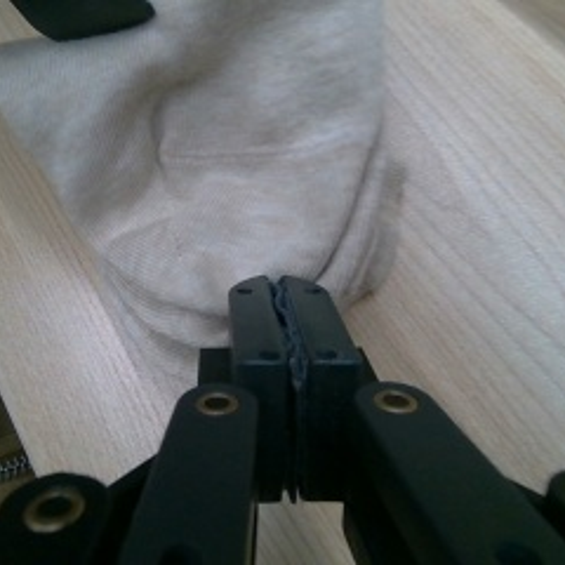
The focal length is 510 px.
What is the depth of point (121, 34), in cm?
12.3
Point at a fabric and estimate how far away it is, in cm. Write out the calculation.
Pixel: (227, 151)
Opposite edges: (76, 225), (381, 73)
Apparent size = √((381 − 76)² + (225 − 73)²) = 341 px
Actual size ≈ 8.3 cm
Distance = focal length × actual size ÷ apparent size = 510 × 8.3 ÷ 341 = 12.4 cm
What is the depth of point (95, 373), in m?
0.13
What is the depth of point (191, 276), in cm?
10.7
